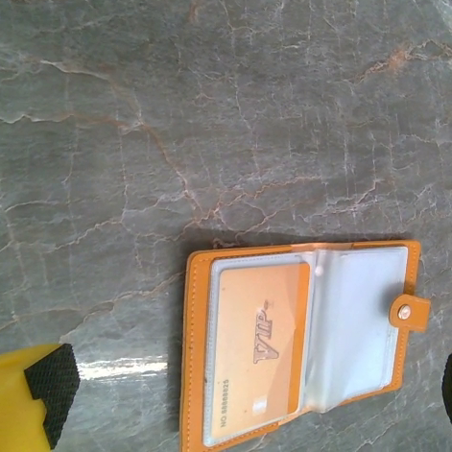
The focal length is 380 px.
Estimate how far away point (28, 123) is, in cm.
14.2
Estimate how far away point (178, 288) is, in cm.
18.0
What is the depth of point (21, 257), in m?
0.15
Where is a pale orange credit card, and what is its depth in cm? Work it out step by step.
Location: (261, 298)
Edge pixels: (254, 427), (265, 266)
Size in the image = √((265 - 254)² + (427 - 266)²) = 161 px
Actual size ≈ 8.6 cm
Depth = focal length · actual size / size in the image = 380 · 8.6 / 161 = 20.3 cm
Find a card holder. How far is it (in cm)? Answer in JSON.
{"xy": [297, 329], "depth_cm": 20.4}
